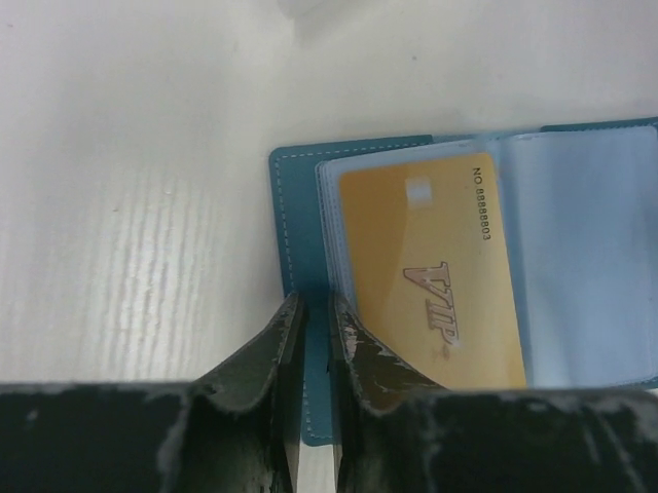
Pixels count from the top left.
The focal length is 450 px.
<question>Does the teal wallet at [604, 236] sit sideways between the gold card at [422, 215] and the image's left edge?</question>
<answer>no</answer>
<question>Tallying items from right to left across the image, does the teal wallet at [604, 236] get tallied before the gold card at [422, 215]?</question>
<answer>yes</answer>
